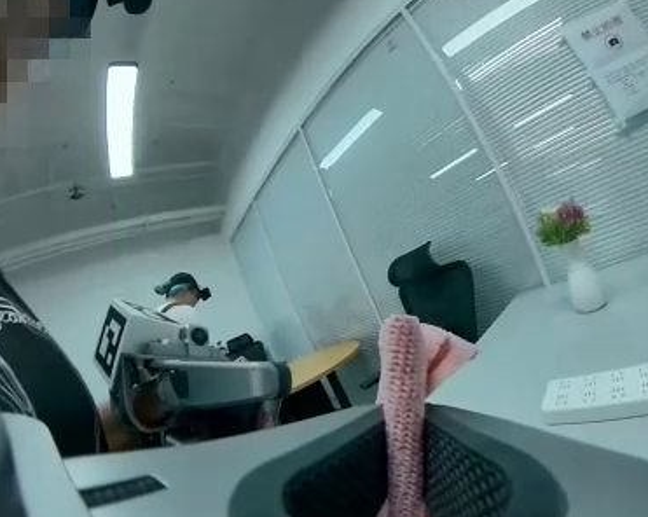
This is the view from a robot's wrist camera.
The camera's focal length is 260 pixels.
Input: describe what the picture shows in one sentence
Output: A tilted wrist-camera view of an office with a pink cloth between the gripper's jaws, a white desk with a flower vase and power strip on the right, a black office chair by a glass partition, and another gripper device and a person in a cap on the left.
Input: whats closer to the camera the cloth at <400, 413> or the strip at <620, 390>
Output: The cloth is the nearer one.
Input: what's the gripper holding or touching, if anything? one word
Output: cloth
Input: How far is point <297, 317> from me, looking through this camera (centimeters)?
Output: Maybe 277 centimetres.
